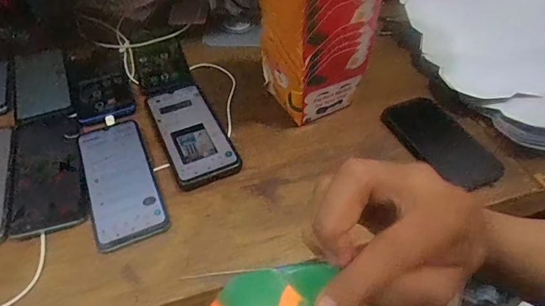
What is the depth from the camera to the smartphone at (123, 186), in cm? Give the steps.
Opposite edges: (101, 128), (135, 242)
Actual size across the view ≈ 13.8 cm
Size in the image = √((135 - 101)² + (242 - 128)²) = 119 px
Focal length ≈ 380 px
Depth = focal length · actual size / size in the image = 380 · 13.8 / 119 = 44.1 cm
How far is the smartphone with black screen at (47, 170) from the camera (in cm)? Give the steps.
Opposite edges: (47, 117), (47, 231)
Actual size across the view ≈ 13.6 cm
Size in the image = 231 - 117 = 114 px
Depth = focal length · actual size / size in the image = 380 · 13.6 / 114 = 45.3 cm
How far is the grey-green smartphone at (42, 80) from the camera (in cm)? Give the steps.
Opposite edges: (44, 51), (43, 114)
Actual size across the view ≈ 9.3 cm
Size in the image = √((44 - 43)² + (114 - 51)²) = 63 px
Depth = focal length · actual size / size in the image = 380 · 9.3 / 63 = 56.1 cm
